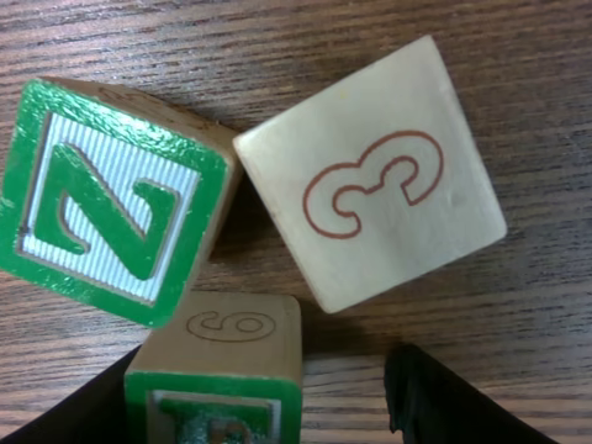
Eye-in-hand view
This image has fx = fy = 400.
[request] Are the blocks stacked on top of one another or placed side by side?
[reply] Placed side by side
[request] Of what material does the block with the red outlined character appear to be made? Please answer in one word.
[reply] Wood
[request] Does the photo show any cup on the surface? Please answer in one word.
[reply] No
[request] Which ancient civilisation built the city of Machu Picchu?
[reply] The Inca civilisation
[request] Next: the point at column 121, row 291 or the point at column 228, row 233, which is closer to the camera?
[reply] It looks like the point at column 121, row 291 is nearer.
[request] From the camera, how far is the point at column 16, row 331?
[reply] 0.097 m, roughly.
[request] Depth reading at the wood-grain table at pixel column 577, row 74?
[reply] It's about 0.079 m away.
